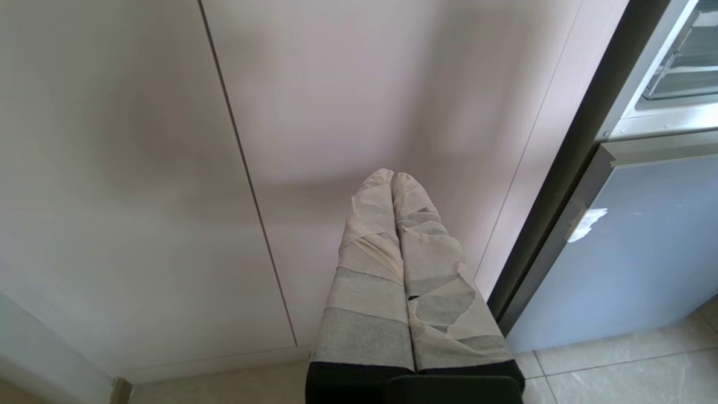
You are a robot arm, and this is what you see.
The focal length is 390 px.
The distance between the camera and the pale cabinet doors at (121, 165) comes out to 55.5 cm.
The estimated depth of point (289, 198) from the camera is 66.5 cm.
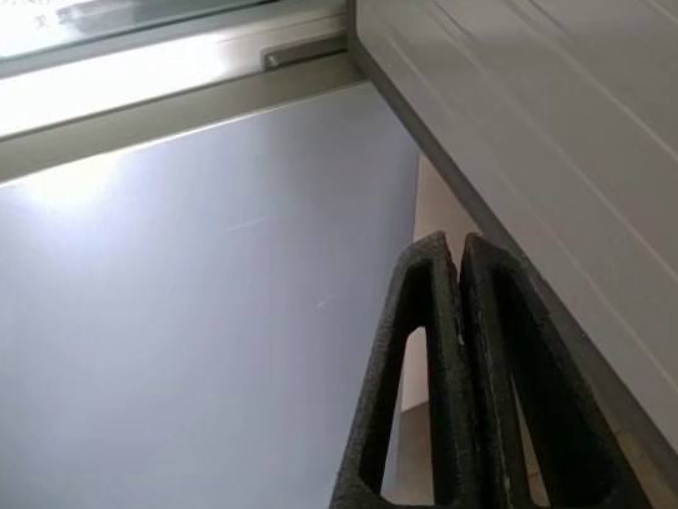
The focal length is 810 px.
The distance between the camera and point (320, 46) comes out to 78.4 cm.
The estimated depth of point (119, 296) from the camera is 77.9 cm.
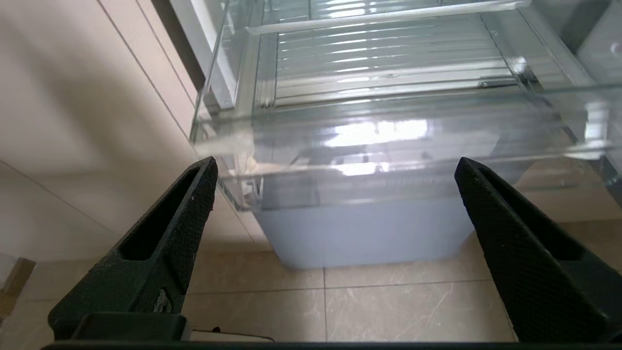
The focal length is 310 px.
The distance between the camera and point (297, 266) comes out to 112.3 cm.
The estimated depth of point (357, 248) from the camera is 97.7 cm.
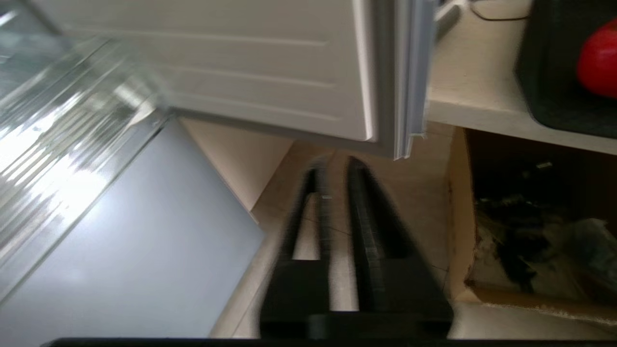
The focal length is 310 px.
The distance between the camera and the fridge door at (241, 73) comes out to 40.9 cm.
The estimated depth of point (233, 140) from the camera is 104.5 cm.
